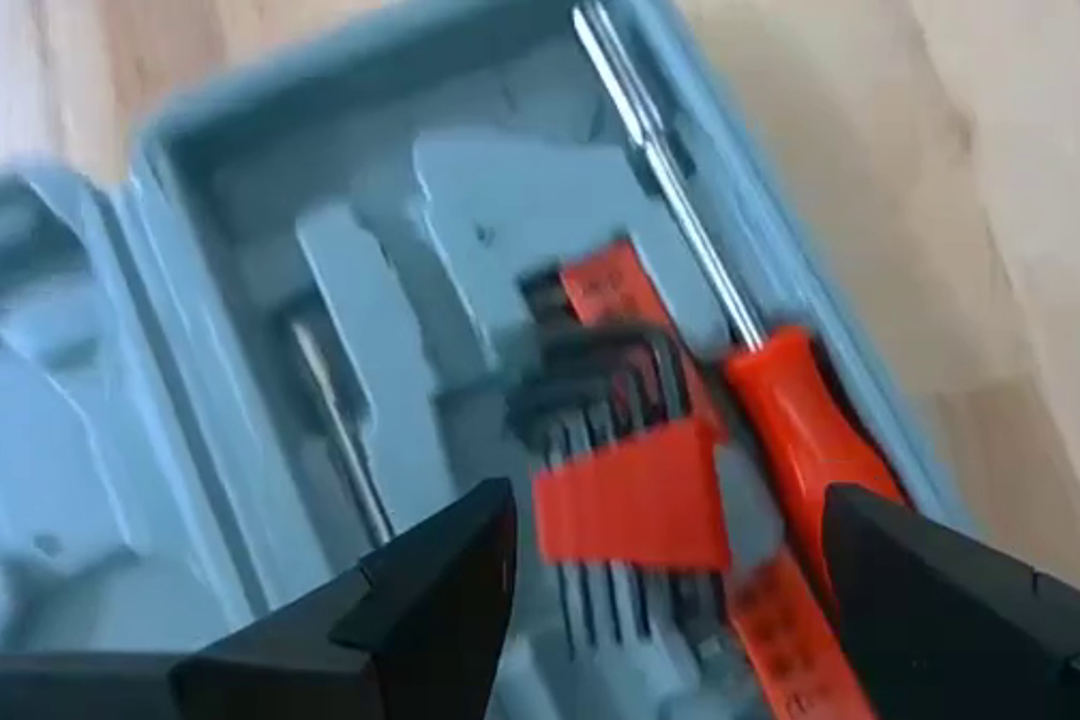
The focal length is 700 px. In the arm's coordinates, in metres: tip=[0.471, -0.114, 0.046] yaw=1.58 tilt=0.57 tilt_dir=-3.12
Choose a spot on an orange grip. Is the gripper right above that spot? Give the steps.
Orange grip: at (821, 453)
Going straight down, the gripper lands at: (660, 519)
Offset right in the picture ~ 0.031 m
Offset up in the picture ~ 0.012 m
Picture right, in the arm's axes = (cos(yaw), sin(yaw)) = (cos(1.58), sin(1.58)) = (-0.009, 1.000)
Picture up, in the arm's axes = (-sin(yaw), cos(yaw)) = (-1.000, -0.009)
Move = offset right * picture right + offset up * picture up = 0.031 * (-0.009, 1.000) + 0.012 * (-1.000, -0.009) = (-0.012, 0.031) m
New position = tip + move = (0.471, -0.114) + (-0.012, 0.031) = (0.459, -0.083) m
Length of the move = sqrt((-0.012)**2 + 0.031**2) = 0.033 m
Lined up (within 0.02 m)? 0.033 >= 0.02, so no
